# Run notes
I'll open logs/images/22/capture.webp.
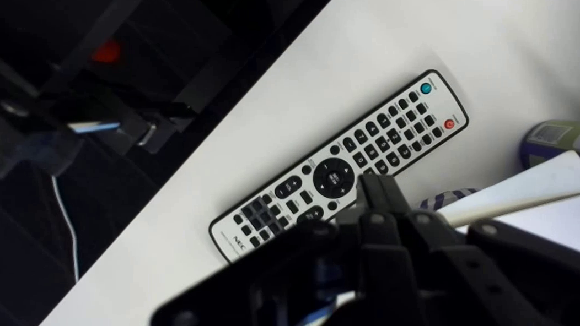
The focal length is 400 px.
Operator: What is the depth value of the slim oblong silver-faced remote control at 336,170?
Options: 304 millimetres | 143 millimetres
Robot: 304 millimetres
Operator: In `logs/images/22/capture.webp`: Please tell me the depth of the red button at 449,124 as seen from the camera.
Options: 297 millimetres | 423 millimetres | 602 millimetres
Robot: 297 millimetres
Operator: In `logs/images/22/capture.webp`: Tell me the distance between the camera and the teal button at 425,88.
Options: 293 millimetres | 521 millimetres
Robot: 293 millimetres
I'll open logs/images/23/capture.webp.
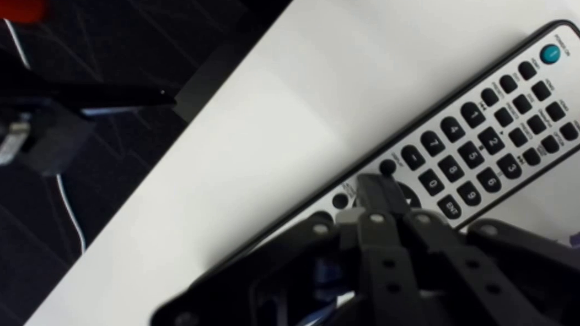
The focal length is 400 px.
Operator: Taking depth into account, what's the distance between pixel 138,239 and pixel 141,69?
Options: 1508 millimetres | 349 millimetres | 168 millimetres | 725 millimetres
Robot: 725 millimetres
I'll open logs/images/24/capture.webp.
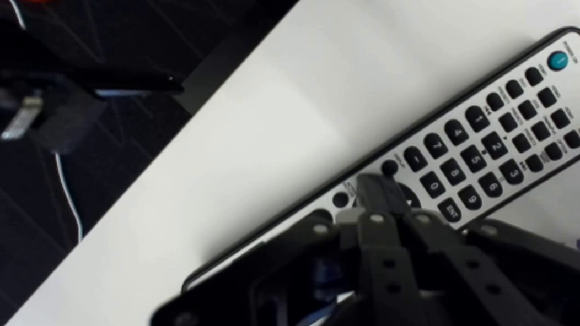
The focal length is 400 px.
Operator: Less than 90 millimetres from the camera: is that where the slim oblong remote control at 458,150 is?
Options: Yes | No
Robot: No
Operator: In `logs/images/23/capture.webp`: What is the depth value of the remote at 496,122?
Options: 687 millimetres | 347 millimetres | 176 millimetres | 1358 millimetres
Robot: 176 millimetres
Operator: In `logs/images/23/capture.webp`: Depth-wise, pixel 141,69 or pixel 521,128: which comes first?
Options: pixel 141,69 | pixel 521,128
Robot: pixel 521,128
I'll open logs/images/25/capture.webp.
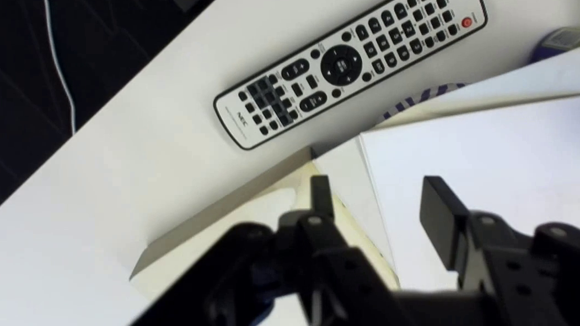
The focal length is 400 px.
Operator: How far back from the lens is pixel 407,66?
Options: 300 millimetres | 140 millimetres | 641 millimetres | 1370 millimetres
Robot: 300 millimetres
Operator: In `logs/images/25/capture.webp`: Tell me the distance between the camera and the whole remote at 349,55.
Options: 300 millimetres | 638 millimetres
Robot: 300 millimetres
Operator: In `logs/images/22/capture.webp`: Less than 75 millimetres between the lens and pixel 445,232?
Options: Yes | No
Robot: No
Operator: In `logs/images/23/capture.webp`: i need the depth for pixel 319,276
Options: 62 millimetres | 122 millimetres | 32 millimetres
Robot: 122 millimetres
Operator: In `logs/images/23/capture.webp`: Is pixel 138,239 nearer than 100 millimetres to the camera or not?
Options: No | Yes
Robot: No
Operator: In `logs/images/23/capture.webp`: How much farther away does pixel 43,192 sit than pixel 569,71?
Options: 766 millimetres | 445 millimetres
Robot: 766 millimetres
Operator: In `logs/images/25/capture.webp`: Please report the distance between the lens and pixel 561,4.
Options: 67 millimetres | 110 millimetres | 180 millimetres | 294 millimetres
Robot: 294 millimetres
